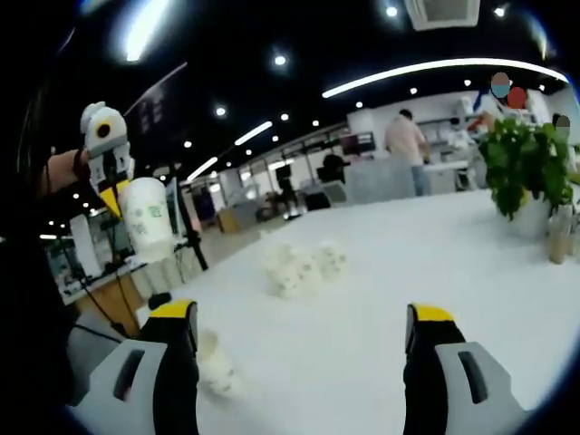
I want to know how far the surface at (275,163) is from the surface at (382,270).
Answer:
18.2 ft.
I want to know how far the surface at (445,251) is from the surface at (210,104).
Answer:
12.6 ft.
I want to know how far the surface at (298,326) is from the surface at (249,144).
Answer:
19.0 ft.
Check: the surface at (445,251) nearer than 3 ft to camera?
Answer:
Yes.
Checking: how far is the surface at (275,163) from my camera right now?
Answer:
18.2 ft.
Camera distance of the surface at (298,326)?
Answer:
1.0 ft.
distance camera the surface at (249,144)
Answer:
17.4 ft.
